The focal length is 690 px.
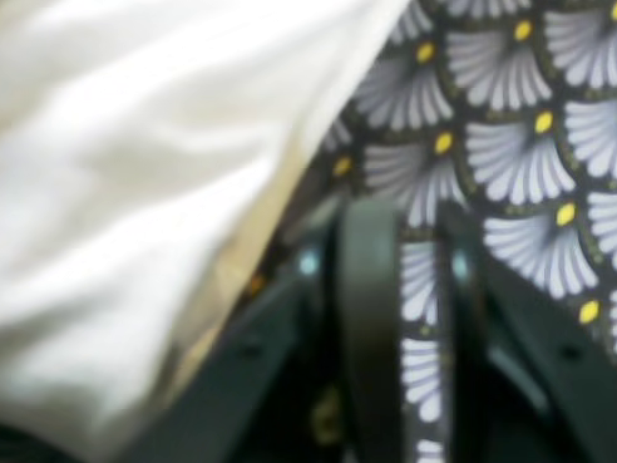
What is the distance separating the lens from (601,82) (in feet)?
0.592

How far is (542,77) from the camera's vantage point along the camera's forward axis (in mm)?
183

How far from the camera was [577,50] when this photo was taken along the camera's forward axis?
184 millimetres

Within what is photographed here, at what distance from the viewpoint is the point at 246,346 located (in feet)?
0.285

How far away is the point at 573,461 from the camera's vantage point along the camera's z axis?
0.209 feet

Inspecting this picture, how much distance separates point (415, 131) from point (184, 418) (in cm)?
12.8

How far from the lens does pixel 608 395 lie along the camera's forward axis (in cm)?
7.0

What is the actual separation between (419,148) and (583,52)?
0.052 meters

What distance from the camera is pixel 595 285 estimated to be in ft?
0.556

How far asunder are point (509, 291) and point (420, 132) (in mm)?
102

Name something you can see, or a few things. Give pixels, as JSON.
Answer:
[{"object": "T-shirt", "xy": [23, 99]}]

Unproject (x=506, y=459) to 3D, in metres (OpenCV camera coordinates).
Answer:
(0.025, 0.029, 0.083)

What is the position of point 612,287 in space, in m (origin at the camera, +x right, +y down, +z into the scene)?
(0.079, 0.014, 0.168)

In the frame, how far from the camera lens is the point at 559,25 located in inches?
7.32
